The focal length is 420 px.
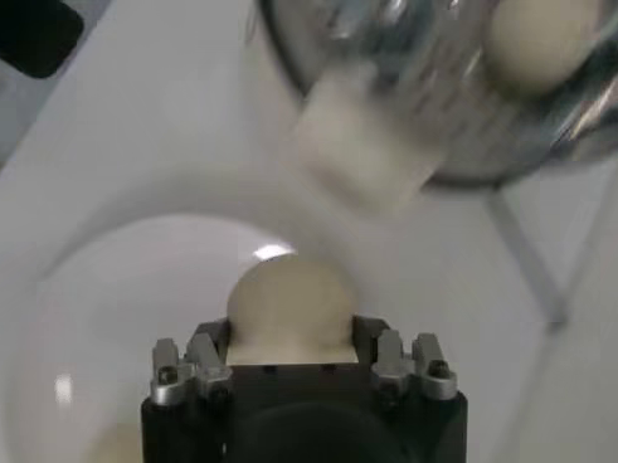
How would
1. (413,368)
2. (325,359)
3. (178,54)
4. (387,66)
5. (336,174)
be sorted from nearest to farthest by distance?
1. (413,368)
2. (325,359)
3. (336,174)
4. (387,66)
5. (178,54)

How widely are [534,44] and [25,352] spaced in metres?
0.465

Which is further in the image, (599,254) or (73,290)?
(599,254)

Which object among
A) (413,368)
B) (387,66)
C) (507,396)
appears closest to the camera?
(413,368)

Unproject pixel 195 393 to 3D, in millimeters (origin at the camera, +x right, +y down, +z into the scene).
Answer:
(-41, 58, 146)

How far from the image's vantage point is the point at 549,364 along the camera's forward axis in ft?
1.653

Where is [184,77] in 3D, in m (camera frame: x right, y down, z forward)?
(-0.124, -0.153, 0.408)

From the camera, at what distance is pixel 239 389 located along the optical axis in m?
0.147

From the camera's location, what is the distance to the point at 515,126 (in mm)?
313

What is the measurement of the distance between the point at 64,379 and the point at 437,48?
409 mm

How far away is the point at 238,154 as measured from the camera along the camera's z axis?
0.419 metres

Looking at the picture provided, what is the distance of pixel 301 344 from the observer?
20.9 centimetres

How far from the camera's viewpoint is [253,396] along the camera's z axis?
5.60 inches

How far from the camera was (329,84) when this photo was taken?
238 mm

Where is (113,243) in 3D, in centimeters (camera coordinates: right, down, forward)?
(-17.6, 1.1, 36.5)

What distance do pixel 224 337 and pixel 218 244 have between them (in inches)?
7.78

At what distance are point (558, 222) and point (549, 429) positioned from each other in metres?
0.244

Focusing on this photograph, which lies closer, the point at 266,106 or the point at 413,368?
the point at 413,368

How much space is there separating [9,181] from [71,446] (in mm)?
242

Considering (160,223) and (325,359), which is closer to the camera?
(325,359)

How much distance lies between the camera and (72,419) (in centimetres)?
35.2

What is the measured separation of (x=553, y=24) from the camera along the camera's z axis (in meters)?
0.289

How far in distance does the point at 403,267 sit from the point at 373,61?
0.769ft
